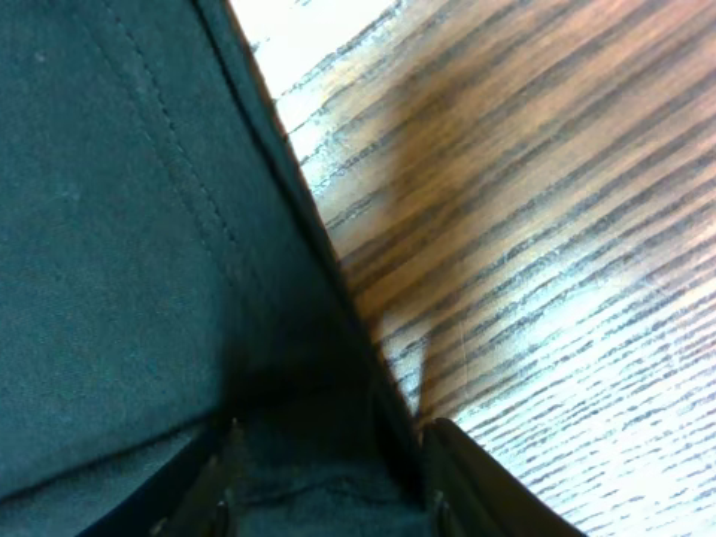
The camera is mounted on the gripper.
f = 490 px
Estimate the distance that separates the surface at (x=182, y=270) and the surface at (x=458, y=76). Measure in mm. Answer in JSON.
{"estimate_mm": 62}

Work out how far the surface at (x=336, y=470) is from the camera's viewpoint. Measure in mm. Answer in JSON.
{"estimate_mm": 105}

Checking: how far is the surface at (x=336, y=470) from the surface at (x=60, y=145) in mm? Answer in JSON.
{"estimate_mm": 86}

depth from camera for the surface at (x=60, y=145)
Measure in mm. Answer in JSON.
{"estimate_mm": 87}

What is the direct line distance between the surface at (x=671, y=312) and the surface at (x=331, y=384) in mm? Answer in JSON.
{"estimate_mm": 65}

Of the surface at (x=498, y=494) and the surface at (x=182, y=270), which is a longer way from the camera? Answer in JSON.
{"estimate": "surface at (x=182, y=270)"}

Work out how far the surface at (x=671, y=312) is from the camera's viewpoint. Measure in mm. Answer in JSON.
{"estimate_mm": 90}

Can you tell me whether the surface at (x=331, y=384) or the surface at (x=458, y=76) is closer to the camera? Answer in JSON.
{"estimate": "surface at (x=458, y=76)"}

